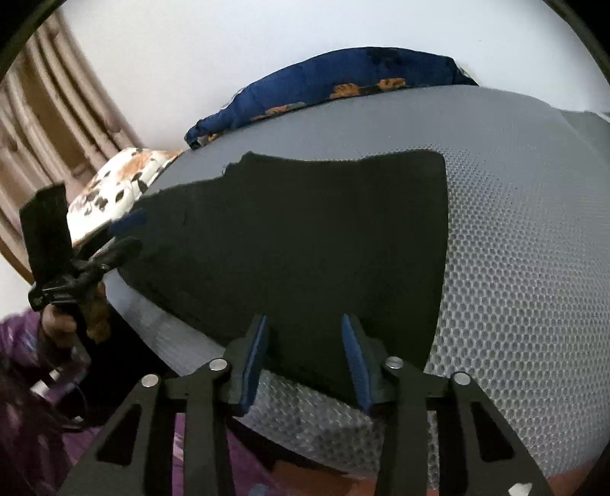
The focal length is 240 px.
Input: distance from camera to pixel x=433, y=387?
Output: 0.061m
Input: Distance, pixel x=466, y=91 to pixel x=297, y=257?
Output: 0.472m
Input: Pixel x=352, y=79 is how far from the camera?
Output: 0.383m
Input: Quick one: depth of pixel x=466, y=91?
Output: 0.285m
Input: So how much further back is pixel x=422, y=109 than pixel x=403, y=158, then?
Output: 0.096m
